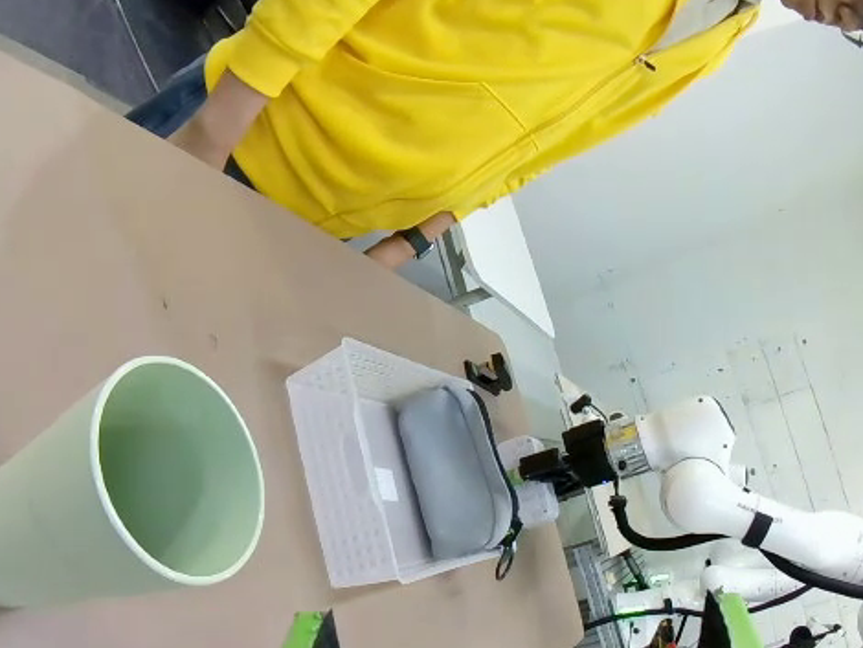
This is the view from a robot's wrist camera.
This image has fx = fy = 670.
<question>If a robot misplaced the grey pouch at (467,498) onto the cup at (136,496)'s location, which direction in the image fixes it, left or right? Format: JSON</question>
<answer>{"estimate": "right"}</answer>
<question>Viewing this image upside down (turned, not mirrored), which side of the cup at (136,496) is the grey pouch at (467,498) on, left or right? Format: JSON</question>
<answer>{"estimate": "left"}</answer>
